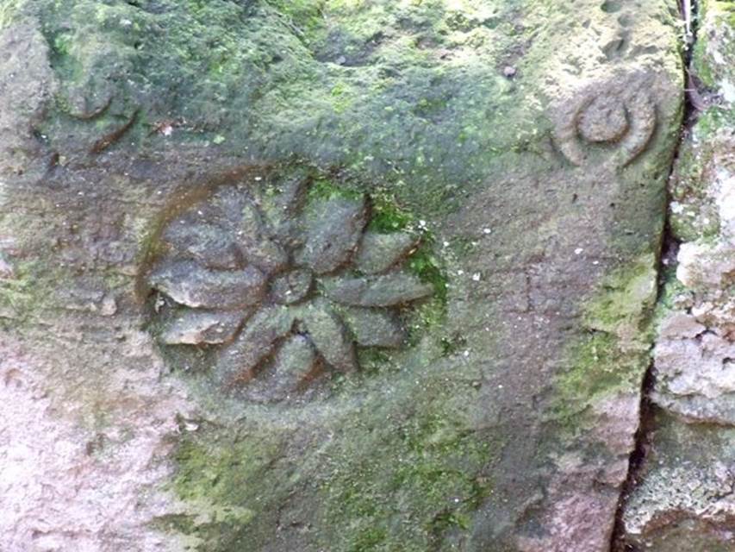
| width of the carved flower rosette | 0.25 m |
